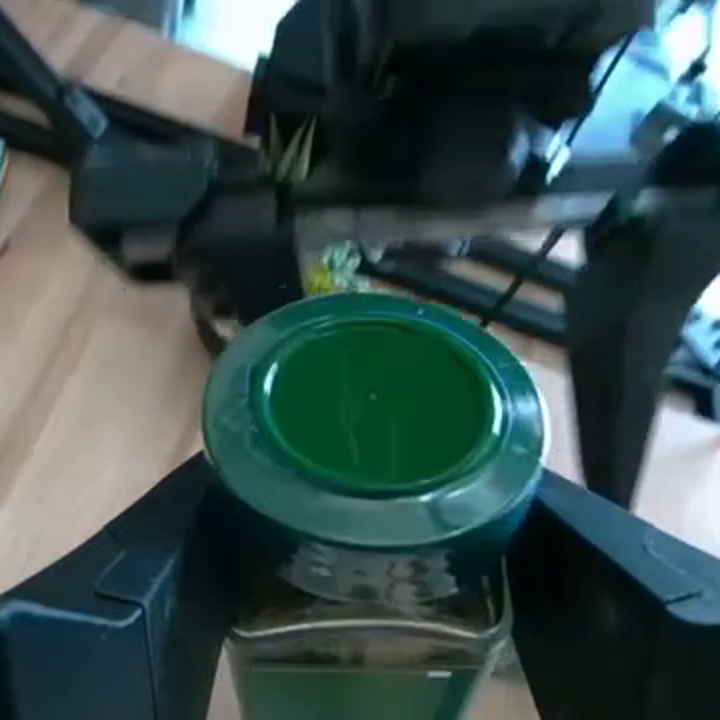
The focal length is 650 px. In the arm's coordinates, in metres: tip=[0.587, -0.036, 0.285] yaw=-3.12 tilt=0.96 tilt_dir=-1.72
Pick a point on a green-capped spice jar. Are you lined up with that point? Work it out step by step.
Green-capped spice jar: at (373, 413)
Where the gripper would land, going straight down: (360, 470)
Error right in the image ≈ -0.008 m (measured parallel to the ground, though from here the point appears right of the landing spot)
Error up in the image ≈ -0.005 m (measured parallel to the ground, though from here the point appears above the landing spot)
Image right, in the arm's axes = (cos(yaw), sin(yaw)) = (cos(-3.12), sin(-3.12)) = (-1.000, -0.022)
Image up, in the arm's axes = (-sin(yaw), cos(yaw)) = (0.022, -1.000)
Move = error right × image right + error up × image up = -0.008 × (-1.000, -0.022) + (-0.005) × (0.022, -1.000) = (0.008, 0.005) m
Goal = tip + move = (0.587, -0.036) + (0.008, 0.005) = (0.595, -0.031) m
Length of the move = √(0.008² + 0.005²) = 0.009 m
Lined up (within 0.02 m)? 0.009 < 0.02, so yes
